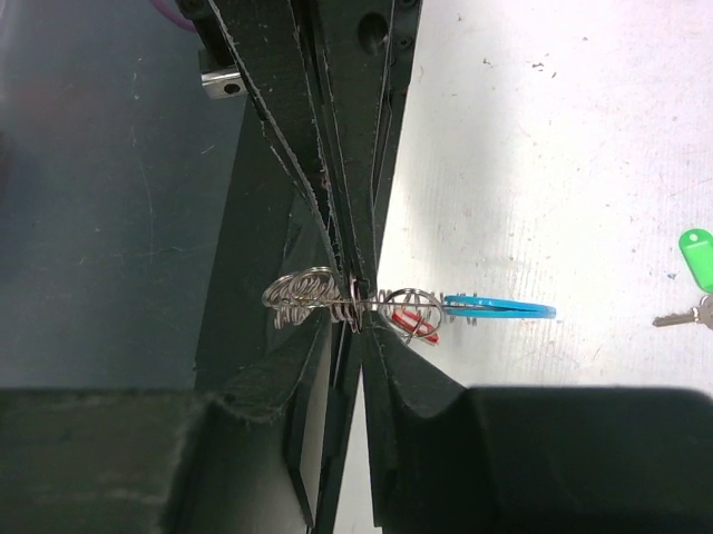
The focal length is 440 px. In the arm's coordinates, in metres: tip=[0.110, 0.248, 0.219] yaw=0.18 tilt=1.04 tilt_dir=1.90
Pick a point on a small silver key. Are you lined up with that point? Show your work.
Small silver key: pixel (702, 314)
Going straight down, the gripper lands at: (345, 320)
Gap right in the picture ≈ 0.208 m
Gap up in the picture ≈ 0.010 m
Picture right, in the arm's axes = (cos(yaw), sin(yaw)) = (cos(0.18), sin(0.18)) = (0.984, 0.179)
Picture up, in the arm's axes = (-sin(yaw), cos(yaw)) = (-0.179, 0.984)
Move = gap right × picture right + gap up × picture up = 0.208 × (0.984, 0.179) + 0.010 × (-0.179, 0.984) = (0.203, 0.047) m
Goal = tip + move = (0.110, 0.248) + (0.203, 0.047) = (0.313, 0.295) m
Length of the move = √(0.203² + 0.047²) = 0.208 m
Lined up (within 0.02 m)? 0.208 ≥ 0.02, so no
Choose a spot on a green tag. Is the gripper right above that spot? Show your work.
Green tag: pixel (696, 241)
Going straight down, the gripper lands at: (345, 320)
Gap right in the picture ≈ 0.210 m
Gap up in the picture ≈ 0.063 m
Picture right, in the arm's axes = (cos(yaw), sin(yaw)) = (cos(0.18), sin(0.18)) = (0.984, 0.179)
Picture up, in the arm's axes = (-sin(yaw), cos(yaw)) = (-0.179, 0.984)
Move = gap right × picture right + gap up × picture up = 0.210 × (0.984, 0.179) + 0.063 × (-0.179, 0.984) = (0.195, 0.100) m
Goal = tip + move = (0.110, 0.248) + (0.195, 0.100) = (0.305, 0.348) m
Length of the move = √(0.195² + 0.100²) = 0.219 m
Lined up (within 0.02 m)? 0.219 ≥ 0.02, so no
